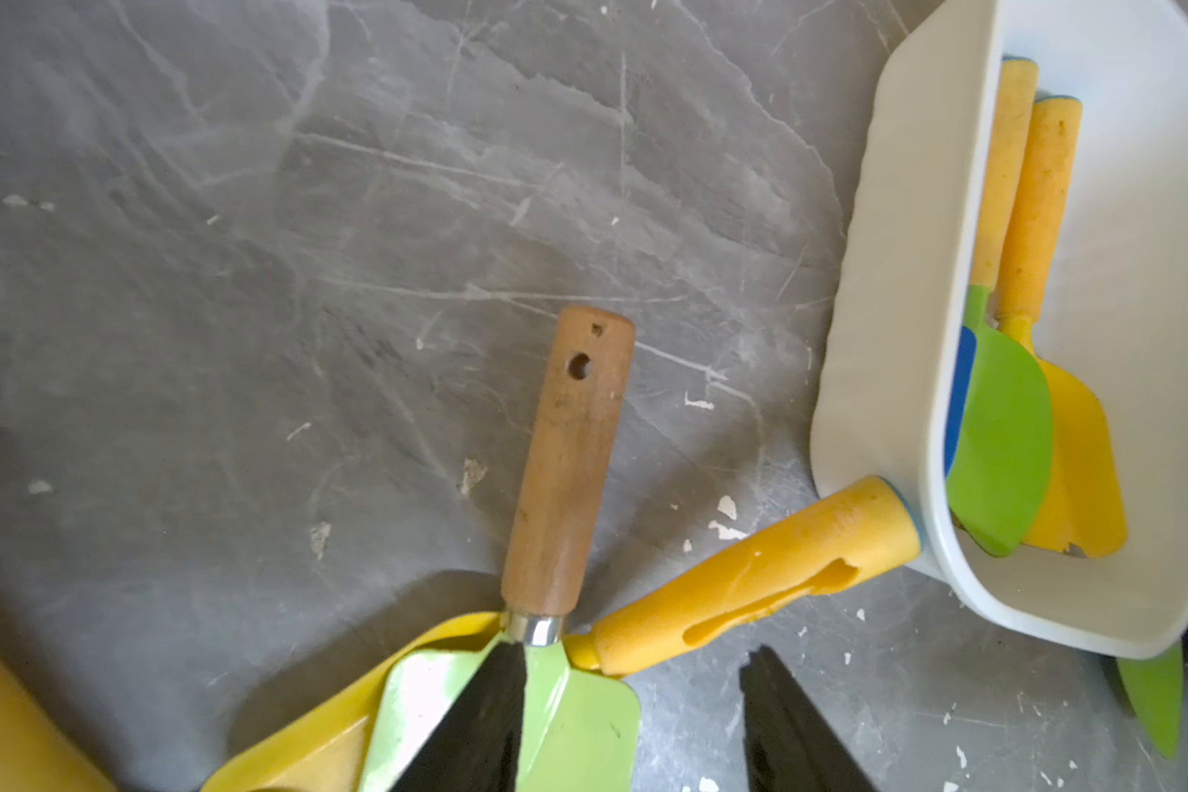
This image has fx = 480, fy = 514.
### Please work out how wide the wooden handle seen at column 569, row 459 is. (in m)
Around 0.022 m, I'd say.

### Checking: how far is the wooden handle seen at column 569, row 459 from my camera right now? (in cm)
Its depth is about 12.9 cm.

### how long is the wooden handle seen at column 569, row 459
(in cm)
Approximately 8.1 cm.

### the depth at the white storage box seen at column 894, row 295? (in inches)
Estimated at 6.6 in.

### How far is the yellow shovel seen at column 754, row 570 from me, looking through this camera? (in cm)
The camera is 14.0 cm from the yellow shovel seen at column 754, row 570.

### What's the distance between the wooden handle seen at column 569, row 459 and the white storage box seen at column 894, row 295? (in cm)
It comes to 12.6 cm.

